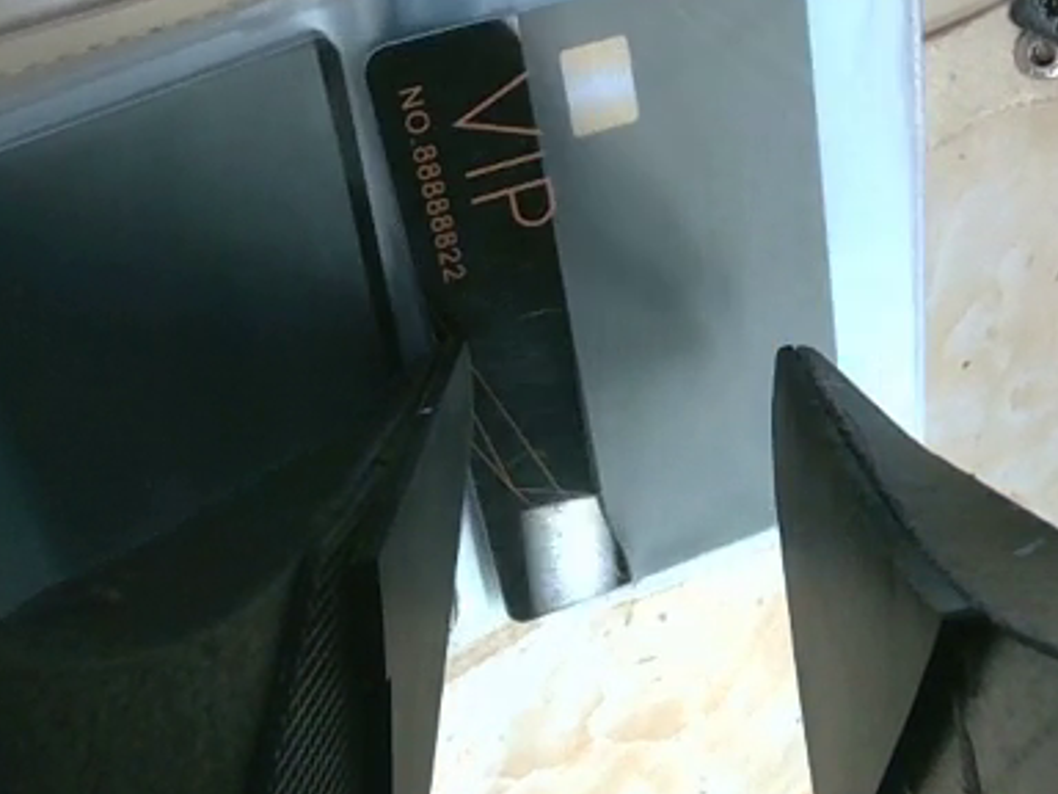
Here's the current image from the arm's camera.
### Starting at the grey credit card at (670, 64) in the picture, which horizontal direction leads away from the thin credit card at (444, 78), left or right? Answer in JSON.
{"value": "right"}

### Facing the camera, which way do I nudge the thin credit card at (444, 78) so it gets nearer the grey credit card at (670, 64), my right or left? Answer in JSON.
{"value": "left"}

